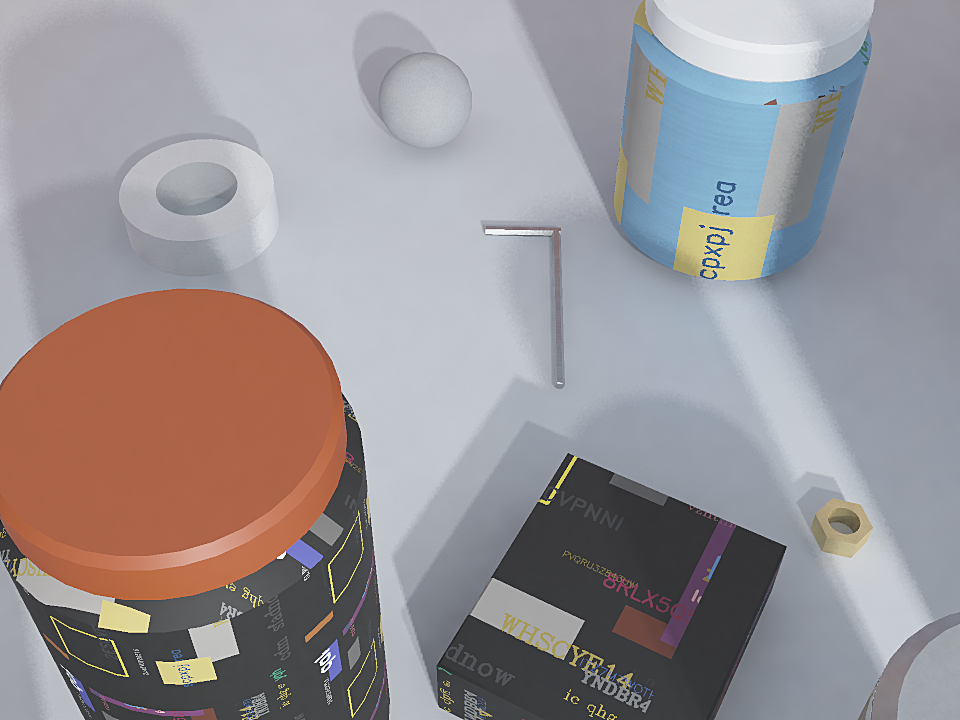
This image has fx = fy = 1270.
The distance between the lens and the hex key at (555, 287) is forty-nine centimetres.
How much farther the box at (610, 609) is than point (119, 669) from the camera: ten centimetres.
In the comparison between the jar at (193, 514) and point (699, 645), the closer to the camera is the jar at (193, 514).
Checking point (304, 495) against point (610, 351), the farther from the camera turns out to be point (610, 351).
